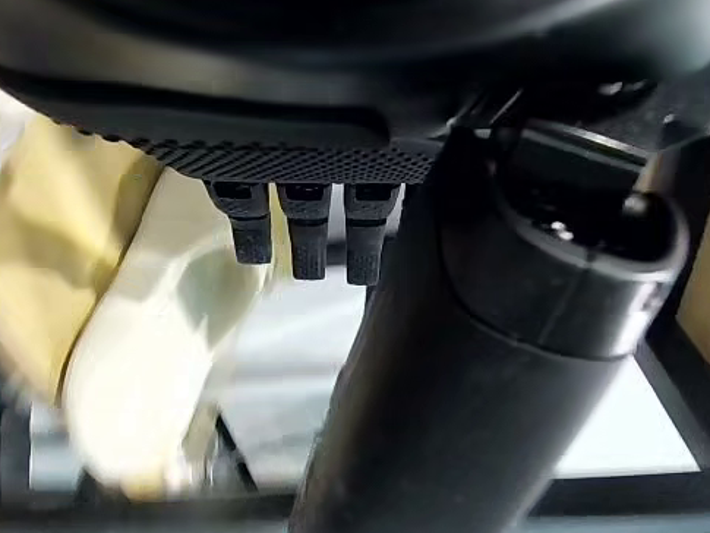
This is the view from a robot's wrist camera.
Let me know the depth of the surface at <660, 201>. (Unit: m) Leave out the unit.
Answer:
0.063
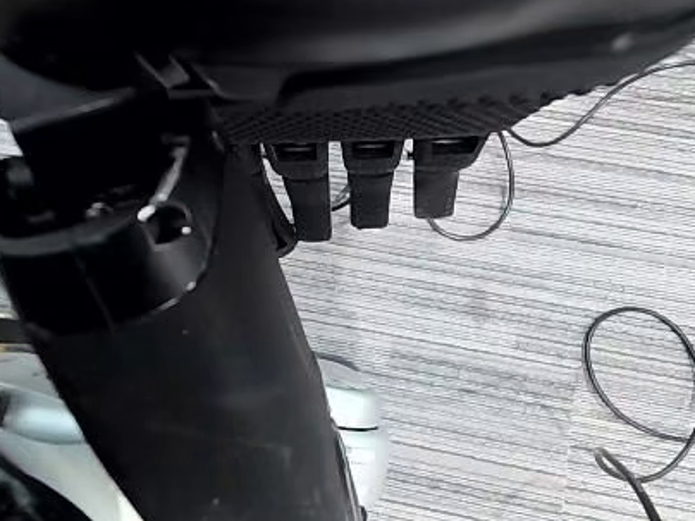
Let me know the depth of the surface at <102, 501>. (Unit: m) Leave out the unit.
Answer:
0.155
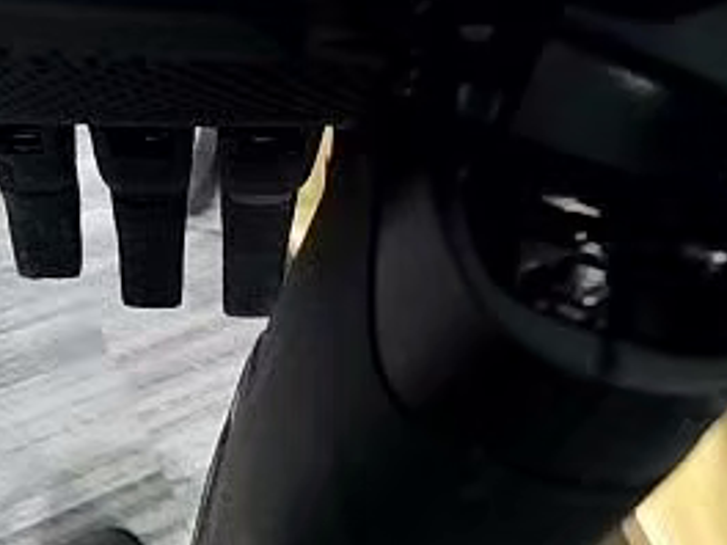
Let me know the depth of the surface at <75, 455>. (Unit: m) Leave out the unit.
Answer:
0.561
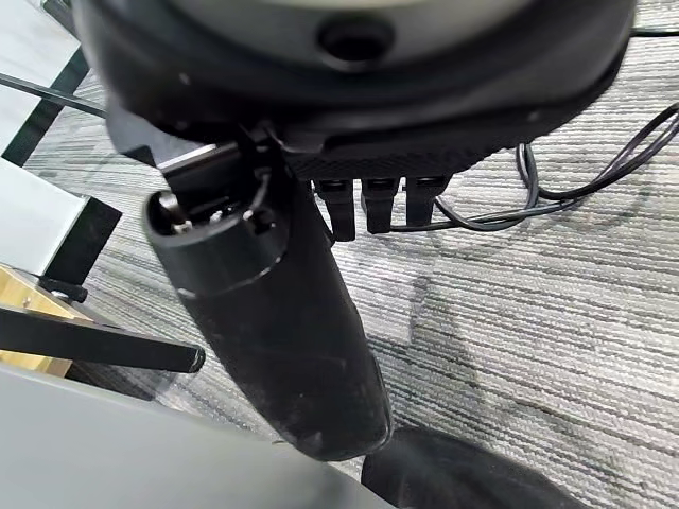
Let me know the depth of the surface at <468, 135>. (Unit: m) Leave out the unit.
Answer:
0.056
